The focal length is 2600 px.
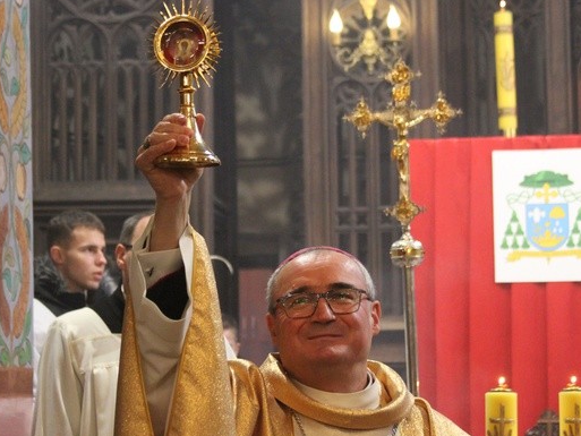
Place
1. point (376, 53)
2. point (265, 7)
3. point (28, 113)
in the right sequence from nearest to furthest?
point (28, 113), point (376, 53), point (265, 7)

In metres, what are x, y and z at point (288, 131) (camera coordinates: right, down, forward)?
(-0.02, -0.67, 20.31)

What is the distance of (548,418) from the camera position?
35.0 ft

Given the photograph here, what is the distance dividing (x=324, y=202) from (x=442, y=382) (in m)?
5.28

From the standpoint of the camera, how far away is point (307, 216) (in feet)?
56.5

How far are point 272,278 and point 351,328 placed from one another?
326 mm

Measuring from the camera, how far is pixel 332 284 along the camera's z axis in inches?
193

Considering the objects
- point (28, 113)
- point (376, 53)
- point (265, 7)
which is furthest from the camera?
point (265, 7)

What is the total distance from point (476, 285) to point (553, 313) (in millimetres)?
402

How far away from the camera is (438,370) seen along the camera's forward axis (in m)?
12.2

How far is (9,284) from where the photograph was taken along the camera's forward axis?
765 cm

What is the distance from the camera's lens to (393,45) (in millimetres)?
17148

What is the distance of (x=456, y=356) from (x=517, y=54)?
7.74m

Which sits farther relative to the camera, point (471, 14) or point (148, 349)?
point (471, 14)

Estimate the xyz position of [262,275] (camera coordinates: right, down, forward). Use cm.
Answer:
(-22, 45, 2024)

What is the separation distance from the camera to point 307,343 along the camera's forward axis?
15.9ft

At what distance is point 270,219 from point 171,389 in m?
15.7

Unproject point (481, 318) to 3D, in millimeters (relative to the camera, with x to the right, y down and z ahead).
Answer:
(900, 474, 12228)

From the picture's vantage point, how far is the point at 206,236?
17745mm

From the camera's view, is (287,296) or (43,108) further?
(43,108)

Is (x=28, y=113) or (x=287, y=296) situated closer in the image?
(x=287, y=296)

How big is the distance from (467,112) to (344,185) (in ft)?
7.96

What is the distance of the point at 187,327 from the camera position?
4518 millimetres
